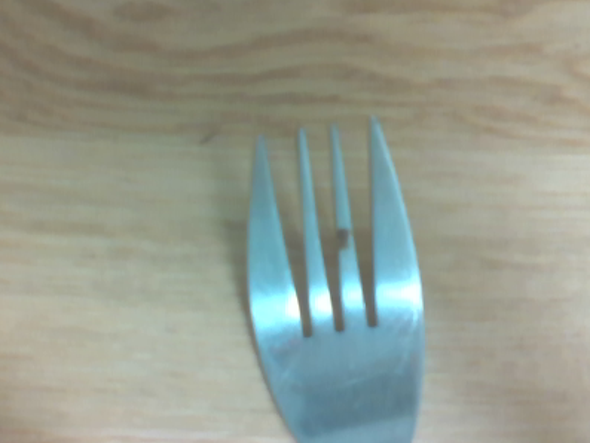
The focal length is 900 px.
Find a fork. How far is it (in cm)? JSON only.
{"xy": [345, 387], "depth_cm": 16.0}
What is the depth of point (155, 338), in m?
0.163
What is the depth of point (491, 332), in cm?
16.3
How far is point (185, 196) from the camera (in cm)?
16.3
